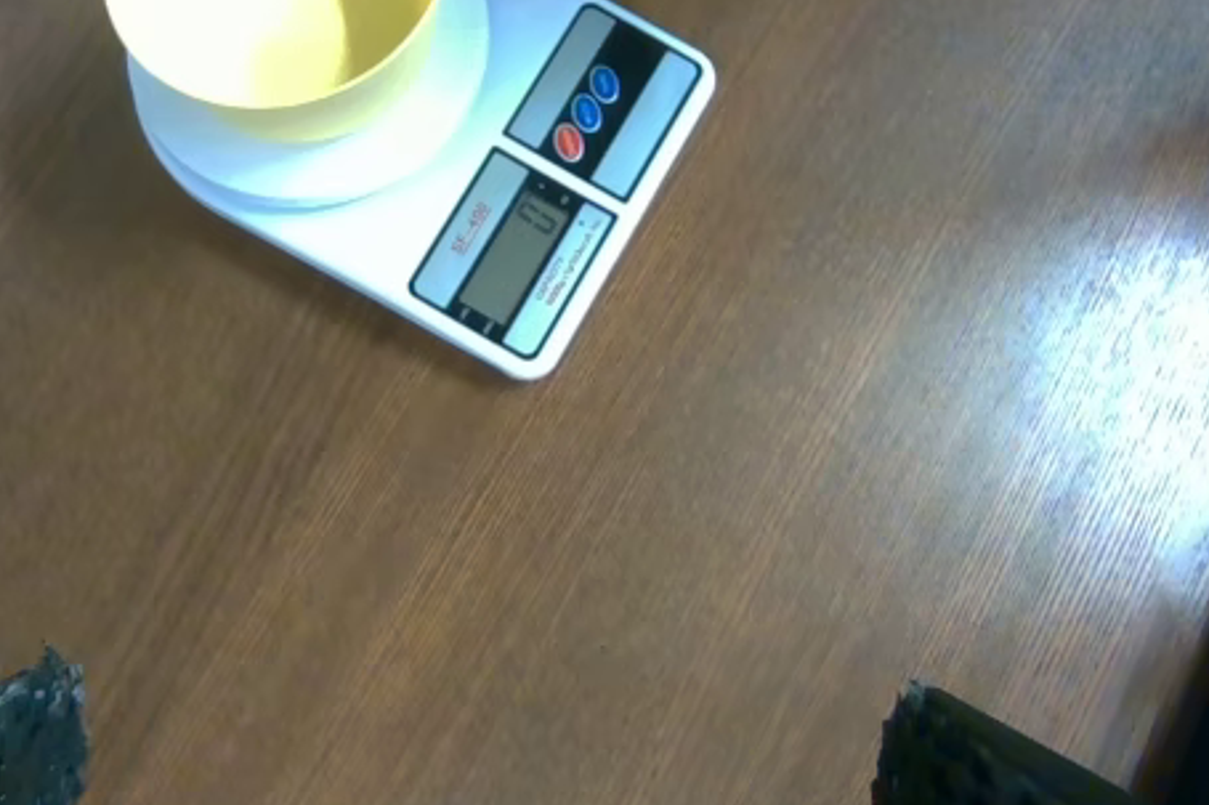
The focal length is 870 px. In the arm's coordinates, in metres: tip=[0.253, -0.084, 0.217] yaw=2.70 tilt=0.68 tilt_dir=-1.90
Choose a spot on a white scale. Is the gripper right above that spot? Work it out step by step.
White scale: at (468, 208)
Going straight down, the gripper lands at: (549, 648)
Gap right in the picture ≈ -0.029 m
Gap up in the picture ≈ 0.163 m
Picture right, in the arm's axes = (cos(yaw), sin(yaw)) = (cos(2.70), sin(2.70)) = (-0.904, 0.427)
Picture up, in the arm's axes = (-sin(yaw), cos(yaw)) = (-0.427, -0.904)
Move = gap right × picture right + gap up × picture up = -0.029 × (-0.904, 0.427) + 0.163 × (-0.427, -0.904) = (-0.043, -0.160) m
New position = tip + move = (0.253, -0.084) + (-0.043, -0.160) = (0.210, -0.244) m
Distance to move = √((-0.043)² + (-0.160)²) = 0.166 m
Lined up (within 0.02 m)? 0.166 ≥ 0.02, so no
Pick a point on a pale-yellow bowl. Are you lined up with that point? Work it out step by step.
Pale-yellow bowl: at (277, 25)
Going straight down, the gripper lands at: (549, 648)
Gap right in the picture ≈ -0.101 m
Gap up in the picture ≈ 0.232 m
Picture right, in the arm's axes = (cos(yaw), sin(yaw)) = (cos(2.70), sin(2.70)) = (-0.904, 0.427)
Picture up, in the arm's axes = (-sin(yaw), cos(yaw)) = (-0.427, -0.904)
Move = gap right × picture right + gap up × picture up = -0.101 × (-0.904, 0.427) + 0.232 × (-0.427, -0.904) = (-0.008, -0.253) m
New position = tip + move = (0.253, -0.084) + (-0.008, -0.253) = (0.245, -0.337) m
Distance to move = √((-0.008)² + (-0.253)²) = 0.253 m
Lined up (within 0.02 m)? 0.253 ≥ 0.02, so no
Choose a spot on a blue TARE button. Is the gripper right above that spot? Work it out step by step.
Blue TARE button: at (604, 78)
Going straight down, the gripper lands at: (549, 648)
Gap right in the picture ≈ 0.024 m
Gap up in the picture ≈ 0.220 m
Picture right, in the arm's axes = (cos(yaw), sin(yaw)) = (cos(2.70), sin(2.70)) = (-0.904, 0.427)
Picture up, in the arm's axes = (-sin(yaw), cos(yaw)) = (-0.427, -0.904)
Move = gap right × picture right + gap up × picture up = 0.024 × (-0.904, 0.427) + 0.220 × (-0.427, -0.904) = (-0.116, -0.189) m
New position = tip + move = (0.253, -0.084) + (-0.116, -0.189) = (0.137, -0.273) m
Distance to move = √((-0.116)² + (-0.189)²) = 0.222 m
Lined up (within 0.02 m)? 0.222 ≥ 0.02, so no
